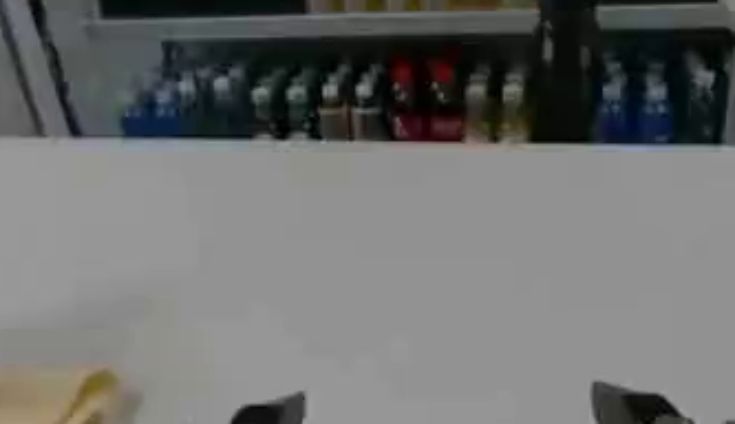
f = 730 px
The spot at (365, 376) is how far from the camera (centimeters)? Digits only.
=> 38.2
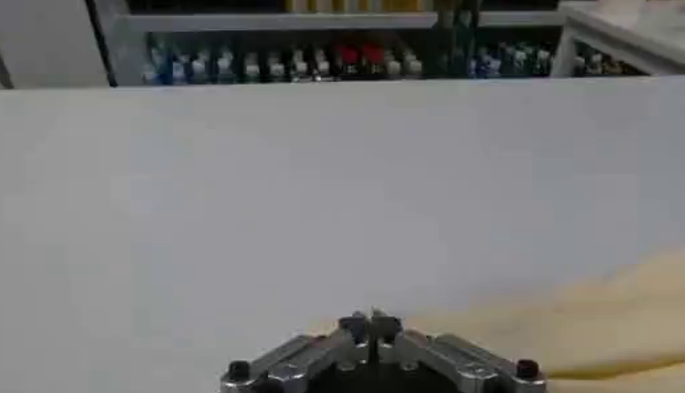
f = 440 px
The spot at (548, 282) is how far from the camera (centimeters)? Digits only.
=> 29.1
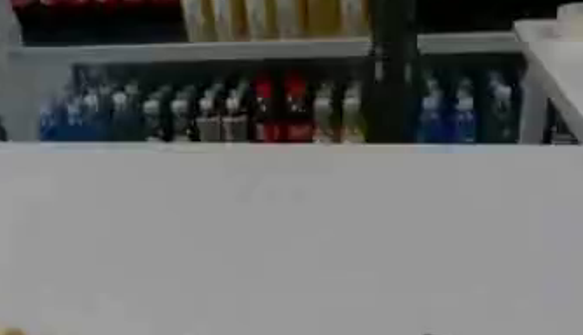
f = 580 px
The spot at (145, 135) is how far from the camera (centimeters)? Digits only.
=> 151.0
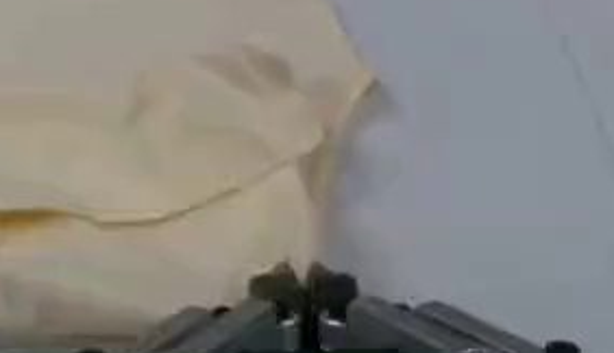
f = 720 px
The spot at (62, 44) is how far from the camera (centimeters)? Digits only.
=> 36.3
